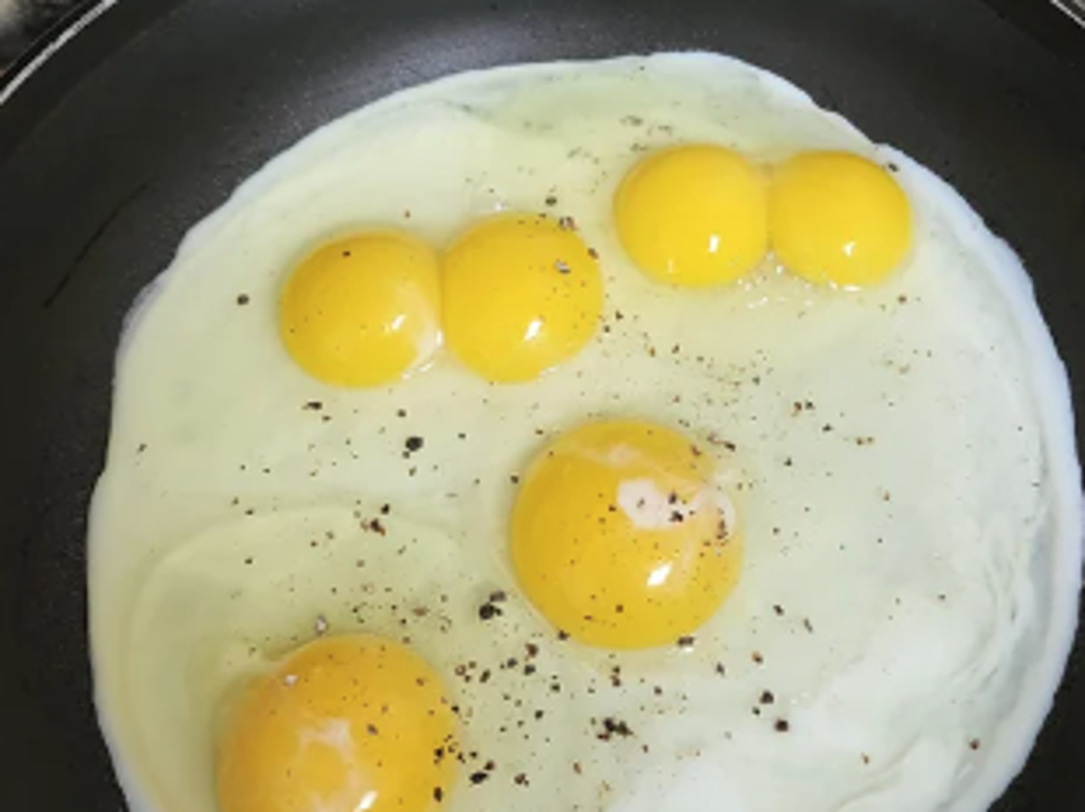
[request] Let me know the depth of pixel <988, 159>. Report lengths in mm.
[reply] about 479 mm
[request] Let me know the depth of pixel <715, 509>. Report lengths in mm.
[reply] about 438 mm
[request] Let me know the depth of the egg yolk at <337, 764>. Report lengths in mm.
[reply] about 411 mm
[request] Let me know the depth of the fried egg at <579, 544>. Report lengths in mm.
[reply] about 433 mm
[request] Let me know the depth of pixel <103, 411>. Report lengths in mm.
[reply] about 453 mm
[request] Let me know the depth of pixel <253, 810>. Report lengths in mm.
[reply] about 411 mm
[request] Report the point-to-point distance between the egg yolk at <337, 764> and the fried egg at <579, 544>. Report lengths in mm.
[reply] about 60 mm
